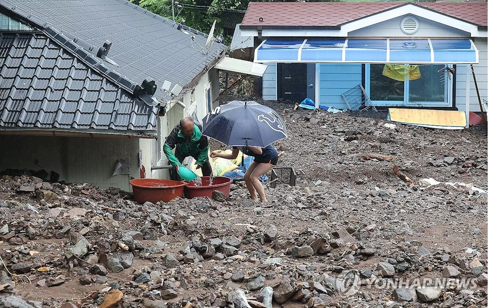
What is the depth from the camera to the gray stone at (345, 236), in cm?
1400.0
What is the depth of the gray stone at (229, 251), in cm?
1214.1
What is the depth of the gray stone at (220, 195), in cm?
1821.9
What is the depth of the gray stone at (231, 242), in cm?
1268.7
